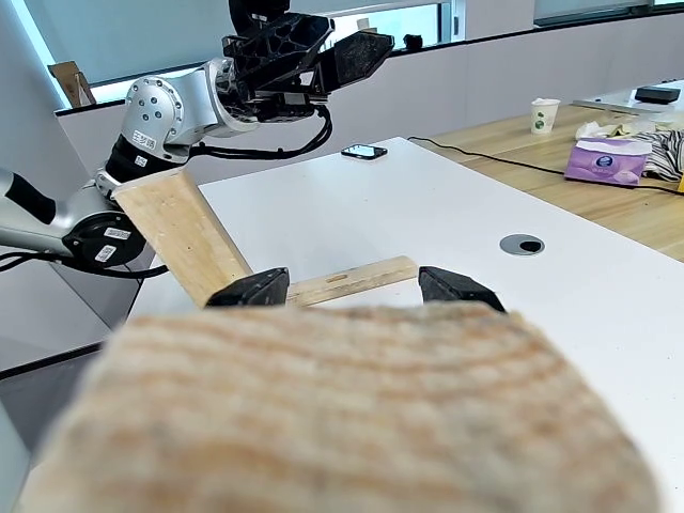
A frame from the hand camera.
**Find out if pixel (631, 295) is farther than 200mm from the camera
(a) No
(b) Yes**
b

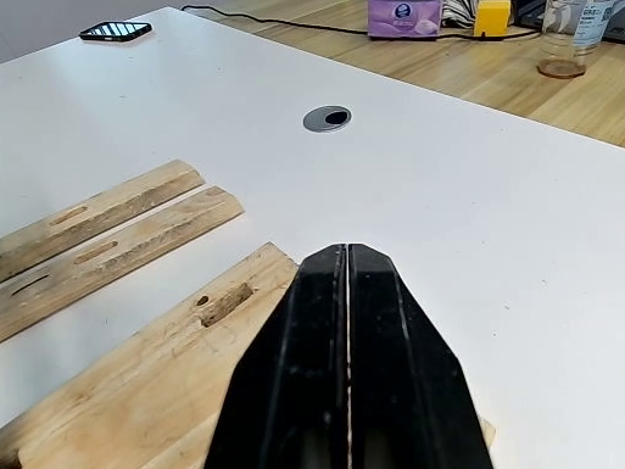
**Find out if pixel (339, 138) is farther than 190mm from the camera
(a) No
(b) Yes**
b

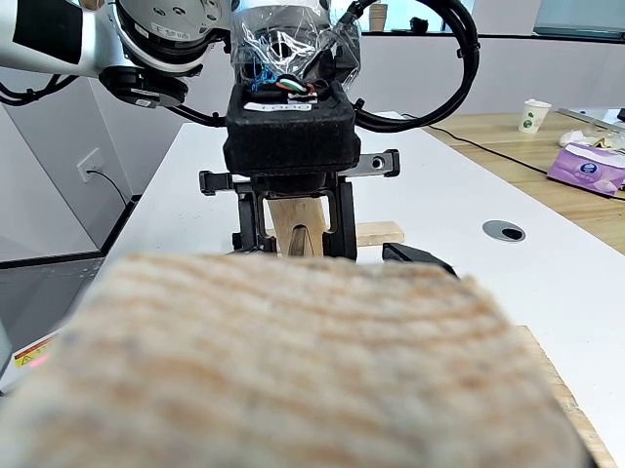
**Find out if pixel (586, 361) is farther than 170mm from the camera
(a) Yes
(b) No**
a

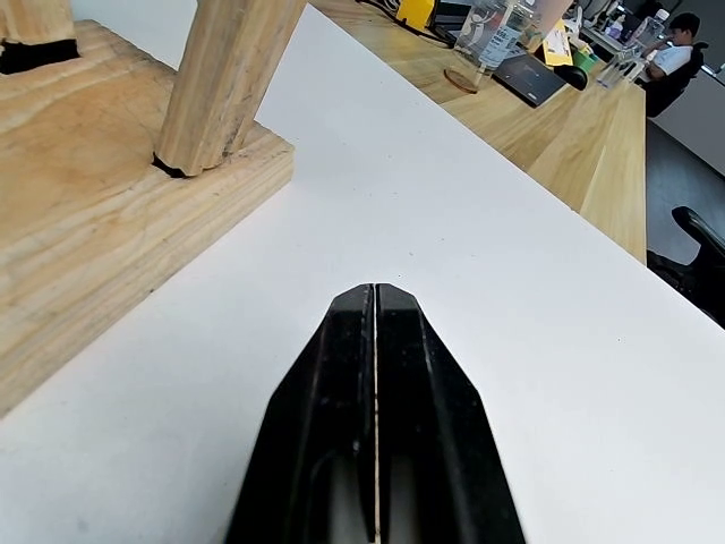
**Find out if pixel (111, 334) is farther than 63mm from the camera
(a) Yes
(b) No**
a

